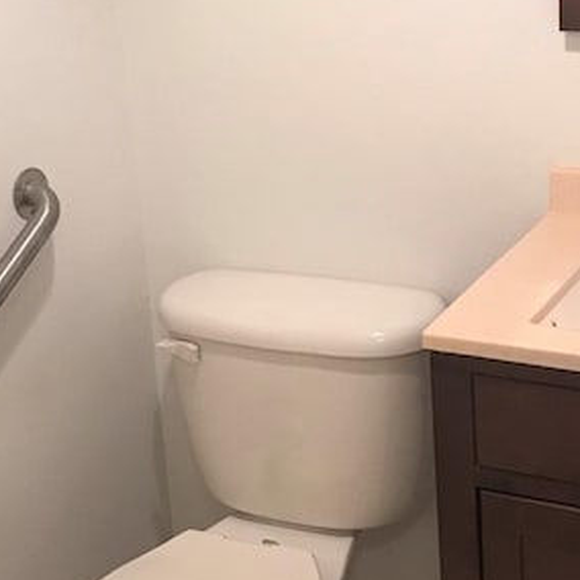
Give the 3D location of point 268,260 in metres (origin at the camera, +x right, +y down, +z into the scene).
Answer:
(-0.03, -0.05, 2.17)

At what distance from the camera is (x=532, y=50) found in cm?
184

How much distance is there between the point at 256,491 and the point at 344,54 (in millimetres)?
678

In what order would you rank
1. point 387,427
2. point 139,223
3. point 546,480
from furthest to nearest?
1. point 139,223
2. point 387,427
3. point 546,480

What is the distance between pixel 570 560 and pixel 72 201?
38.7 inches

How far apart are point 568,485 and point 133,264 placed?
99 cm

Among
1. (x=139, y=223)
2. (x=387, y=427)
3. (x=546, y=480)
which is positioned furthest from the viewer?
(x=139, y=223)

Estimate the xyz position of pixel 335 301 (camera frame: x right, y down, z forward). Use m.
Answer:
(0.07, 0.02, 1.98)

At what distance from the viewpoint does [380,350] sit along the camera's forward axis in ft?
6.10

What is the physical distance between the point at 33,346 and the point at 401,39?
2.38 feet

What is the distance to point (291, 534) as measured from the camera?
80.4 inches

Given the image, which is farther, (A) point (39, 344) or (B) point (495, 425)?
(A) point (39, 344)

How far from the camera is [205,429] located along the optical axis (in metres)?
2.05

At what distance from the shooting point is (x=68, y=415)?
84.3 inches

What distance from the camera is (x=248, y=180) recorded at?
214 centimetres

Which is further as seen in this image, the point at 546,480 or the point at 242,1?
the point at 242,1

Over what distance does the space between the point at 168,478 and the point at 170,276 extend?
394 mm

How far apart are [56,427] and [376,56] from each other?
77cm

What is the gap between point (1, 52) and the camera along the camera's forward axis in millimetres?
1922

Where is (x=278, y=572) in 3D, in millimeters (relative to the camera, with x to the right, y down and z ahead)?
(-16, 403, 1905)

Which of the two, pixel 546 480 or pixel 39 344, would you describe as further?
pixel 39 344

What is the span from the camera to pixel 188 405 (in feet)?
6.76

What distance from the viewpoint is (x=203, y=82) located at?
6.93 feet
